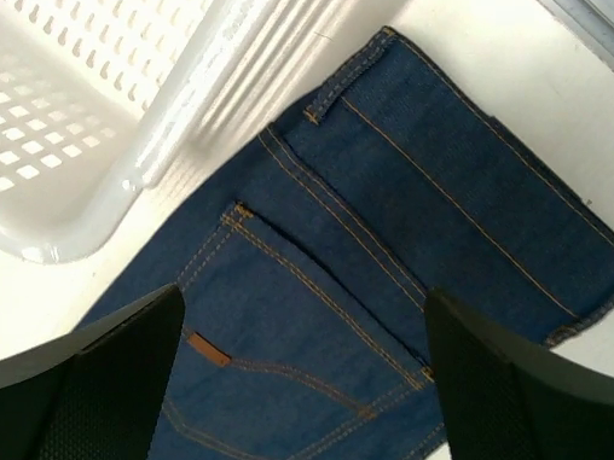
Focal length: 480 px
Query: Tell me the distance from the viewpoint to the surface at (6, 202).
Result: 194 mm
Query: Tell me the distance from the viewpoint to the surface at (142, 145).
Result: 172 mm
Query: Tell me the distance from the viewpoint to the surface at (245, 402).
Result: 310 mm
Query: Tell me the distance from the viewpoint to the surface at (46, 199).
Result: 202 mm
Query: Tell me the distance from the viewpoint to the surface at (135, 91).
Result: 271 mm
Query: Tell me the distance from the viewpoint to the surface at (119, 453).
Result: 105 mm
